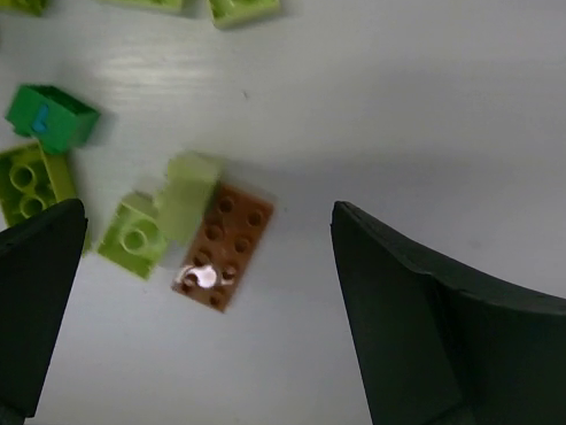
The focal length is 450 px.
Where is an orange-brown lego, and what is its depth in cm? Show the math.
Position in the image: (238, 217)
Opposite edges: (197, 301), (248, 194)
Size in the image = sqrt((248 - 197)^2 + (301 - 194)^2) = 119 px
Actual size: about 6.4 cm
Depth = focal length * actual size / size in the image = 450 * 6.4 / 119 = 24.2 cm
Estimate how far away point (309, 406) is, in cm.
25.2
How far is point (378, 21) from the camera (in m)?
0.221
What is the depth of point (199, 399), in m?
0.256
